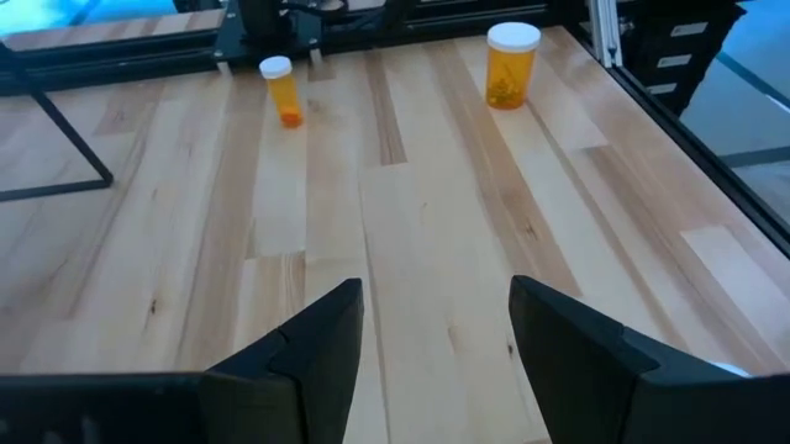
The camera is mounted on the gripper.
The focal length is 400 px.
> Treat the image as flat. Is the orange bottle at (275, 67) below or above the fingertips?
above
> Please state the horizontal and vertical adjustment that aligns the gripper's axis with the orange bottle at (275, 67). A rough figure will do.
left 12cm, up 7cm
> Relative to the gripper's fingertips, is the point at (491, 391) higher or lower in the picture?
lower
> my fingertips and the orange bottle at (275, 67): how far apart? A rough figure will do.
31cm
